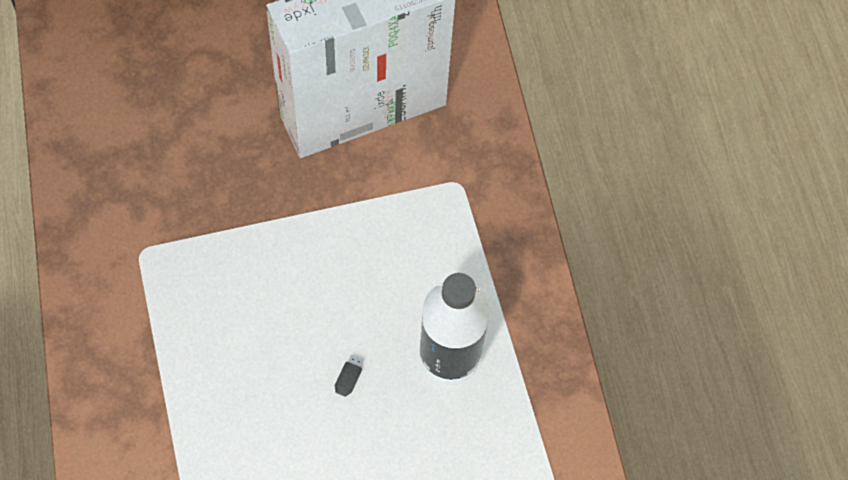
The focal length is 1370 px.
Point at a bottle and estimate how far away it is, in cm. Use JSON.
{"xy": [453, 330], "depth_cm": 123.5}
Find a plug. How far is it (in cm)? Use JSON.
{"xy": [348, 376], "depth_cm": 133.6}
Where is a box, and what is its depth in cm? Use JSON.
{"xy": [357, 65], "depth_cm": 134.4}
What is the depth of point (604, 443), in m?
1.325
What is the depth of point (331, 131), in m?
1.432
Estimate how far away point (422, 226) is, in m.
1.421
